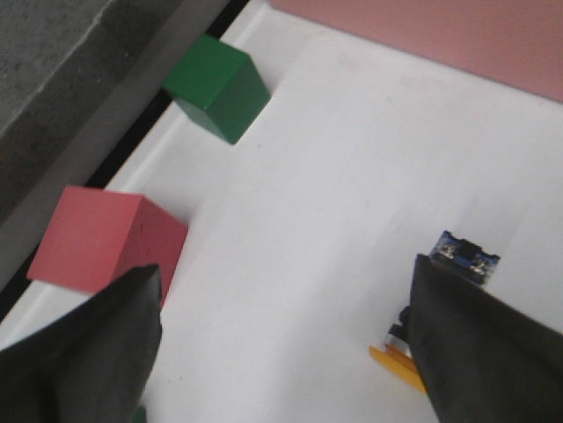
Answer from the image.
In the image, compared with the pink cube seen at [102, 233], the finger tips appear lower.
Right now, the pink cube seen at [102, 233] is 172 mm from the gripper tips.
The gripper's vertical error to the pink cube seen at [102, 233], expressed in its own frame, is 38 mm down.
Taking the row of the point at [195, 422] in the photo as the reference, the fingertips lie above it.
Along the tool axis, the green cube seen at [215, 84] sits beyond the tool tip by 200 mm.
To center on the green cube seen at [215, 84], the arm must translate left.
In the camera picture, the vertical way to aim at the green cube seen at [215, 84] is up.
